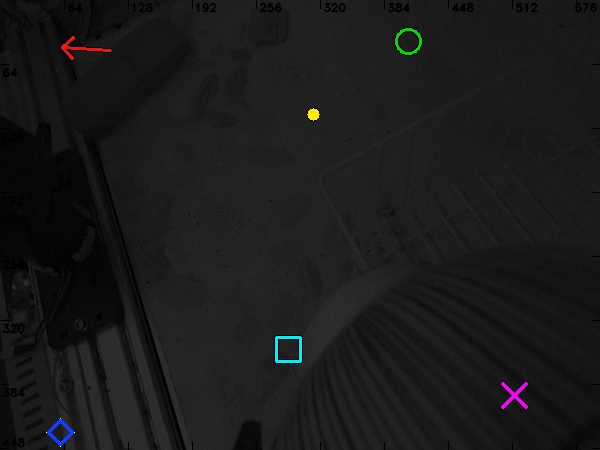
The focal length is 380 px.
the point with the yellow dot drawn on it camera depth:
16.5 inches
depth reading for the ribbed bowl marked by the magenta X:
2.1 inches
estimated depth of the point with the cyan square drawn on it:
13.3 inches
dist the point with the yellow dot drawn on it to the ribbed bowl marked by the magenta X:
15.3 inches
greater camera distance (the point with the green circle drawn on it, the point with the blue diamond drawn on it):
the point with the green circle drawn on it
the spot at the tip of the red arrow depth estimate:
19.4 inches
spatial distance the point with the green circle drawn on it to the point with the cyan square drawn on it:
13.6 inches
